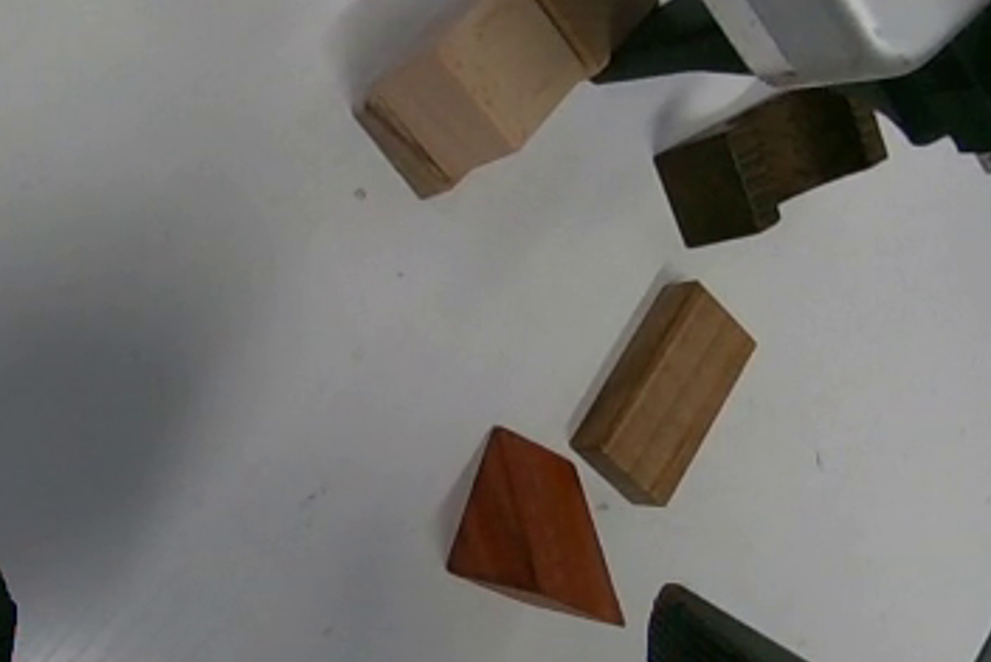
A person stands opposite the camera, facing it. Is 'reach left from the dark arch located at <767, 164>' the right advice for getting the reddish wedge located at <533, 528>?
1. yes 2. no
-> 2.
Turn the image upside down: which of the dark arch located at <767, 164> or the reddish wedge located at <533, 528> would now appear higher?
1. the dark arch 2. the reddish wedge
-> 2.
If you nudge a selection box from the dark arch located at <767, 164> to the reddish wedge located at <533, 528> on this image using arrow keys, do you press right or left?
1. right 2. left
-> 2.
